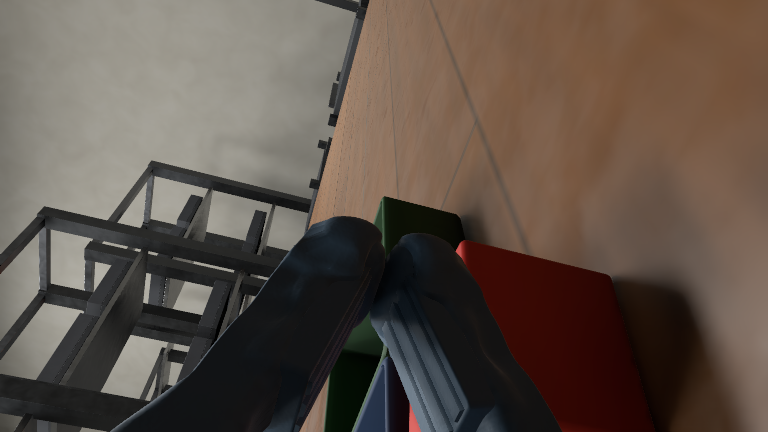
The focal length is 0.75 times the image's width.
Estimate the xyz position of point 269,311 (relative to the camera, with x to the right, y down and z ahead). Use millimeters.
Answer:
(-18, 15, 93)

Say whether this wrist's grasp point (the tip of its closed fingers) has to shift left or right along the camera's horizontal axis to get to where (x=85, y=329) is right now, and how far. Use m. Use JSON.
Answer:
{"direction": "left", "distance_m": 1.669}

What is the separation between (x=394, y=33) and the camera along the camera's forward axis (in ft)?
3.05

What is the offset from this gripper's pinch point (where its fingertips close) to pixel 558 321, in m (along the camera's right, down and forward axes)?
(0.045, 0.016, 0.022)

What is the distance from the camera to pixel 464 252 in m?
0.15

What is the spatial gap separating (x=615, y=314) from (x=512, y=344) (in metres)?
0.04

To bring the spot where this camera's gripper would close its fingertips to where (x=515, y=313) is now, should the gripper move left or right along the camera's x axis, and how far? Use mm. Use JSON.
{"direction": "right", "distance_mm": 33}

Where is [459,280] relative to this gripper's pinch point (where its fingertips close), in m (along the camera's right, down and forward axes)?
(0.016, 0.002, -0.014)

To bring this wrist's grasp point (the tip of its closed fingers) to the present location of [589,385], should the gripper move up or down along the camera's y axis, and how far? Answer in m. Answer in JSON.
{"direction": "down", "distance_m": 0.028}

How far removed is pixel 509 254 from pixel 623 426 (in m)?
0.05

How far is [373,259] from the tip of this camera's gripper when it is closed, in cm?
1.4

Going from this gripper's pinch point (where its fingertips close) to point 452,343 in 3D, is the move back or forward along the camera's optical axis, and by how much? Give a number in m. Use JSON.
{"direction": "back", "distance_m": 0.026}

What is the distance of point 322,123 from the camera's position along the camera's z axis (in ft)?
19.98

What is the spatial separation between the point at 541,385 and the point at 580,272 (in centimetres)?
4.1

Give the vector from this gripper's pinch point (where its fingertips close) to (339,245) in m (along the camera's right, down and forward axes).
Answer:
(-0.007, -0.005, -0.017)

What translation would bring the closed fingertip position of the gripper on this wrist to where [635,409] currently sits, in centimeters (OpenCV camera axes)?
(5.8, 3.3, 1.0)

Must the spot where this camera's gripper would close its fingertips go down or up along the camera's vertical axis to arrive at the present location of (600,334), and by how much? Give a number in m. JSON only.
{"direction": "down", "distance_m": 0.019}

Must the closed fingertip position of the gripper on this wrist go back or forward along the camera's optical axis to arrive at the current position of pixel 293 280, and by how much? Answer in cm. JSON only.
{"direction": "back", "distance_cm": 2.3}

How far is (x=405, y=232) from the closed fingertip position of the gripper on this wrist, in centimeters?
16.5

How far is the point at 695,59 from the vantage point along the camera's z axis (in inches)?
5.89
